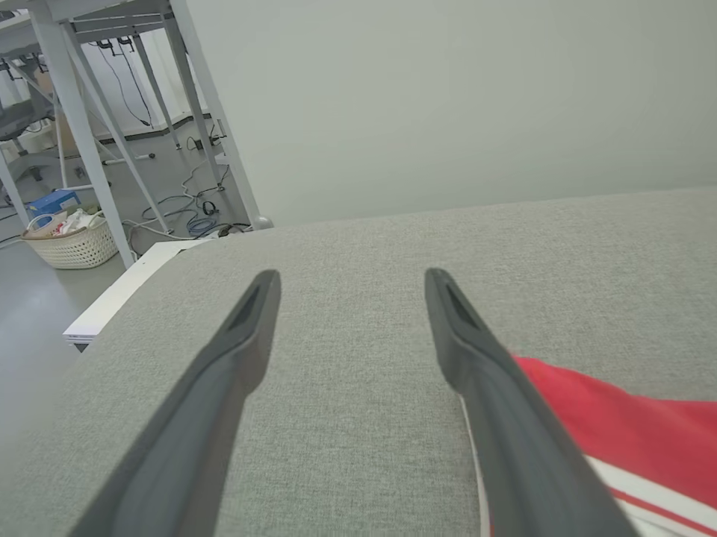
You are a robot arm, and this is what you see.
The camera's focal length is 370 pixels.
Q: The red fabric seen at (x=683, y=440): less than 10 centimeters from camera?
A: No
